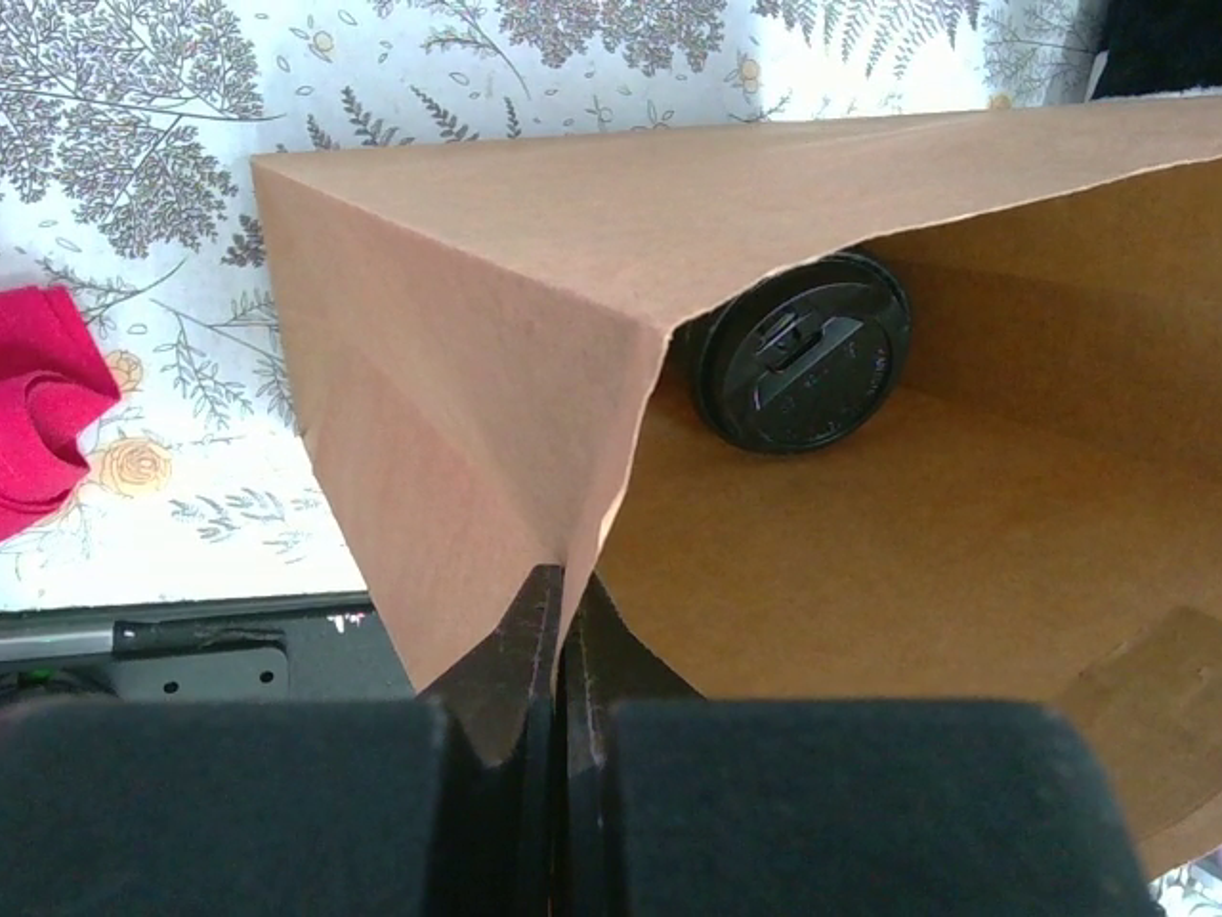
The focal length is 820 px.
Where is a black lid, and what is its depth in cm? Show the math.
Position in the image: (804, 352)
Edges: (701, 410), (907, 307)
Span in the image = √((907 - 701)² + (410 - 307)²) = 230 px
Real span ≈ 8.9 cm
Depth = focal length · real span / span in the image = 820 · 8.9 / 230 = 31.7 cm
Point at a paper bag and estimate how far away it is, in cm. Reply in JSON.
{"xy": [1085, 535], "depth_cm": 25.6}
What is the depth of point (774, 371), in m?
0.30
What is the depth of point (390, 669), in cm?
41.1
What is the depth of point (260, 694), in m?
0.38
